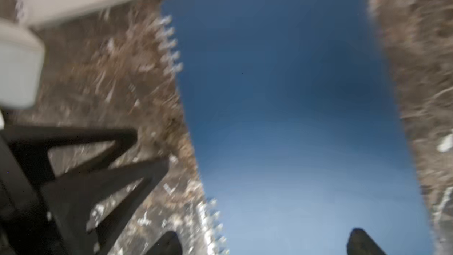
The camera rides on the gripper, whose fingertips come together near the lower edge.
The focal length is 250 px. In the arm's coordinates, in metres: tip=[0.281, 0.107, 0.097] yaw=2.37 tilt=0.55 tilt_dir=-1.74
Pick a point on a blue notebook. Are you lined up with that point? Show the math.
Blue notebook: at (307, 169)
Spot straight below the gripper: (304, 177)
Error right in the picture ≈ 0.002 m
Error up in the picture ≈ 0.005 m
Picture right, in the arm's axes = (cos(yaw), sin(yaw)) = (cos(2.37), sin(2.37)) = (-0.717, 0.697)
Picture up, in the arm's axes = (-sin(yaw), cos(yaw)) = (-0.697, -0.717)
Move = error right × picture right + error up × picture up = 0.002 × (-0.717, 0.697) + 0.005 × (-0.697, -0.717) = (-0.005, -0.002) m
Target = tip + move = (0.281, 0.107) + (-0.005, -0.002) = (0.276, 0.105) m
Distance to move = √((-0.005)² + (-0.002)²) = 0.005 m
Lined up (within 0.02 m)? 0.005 < 0.02, so yes
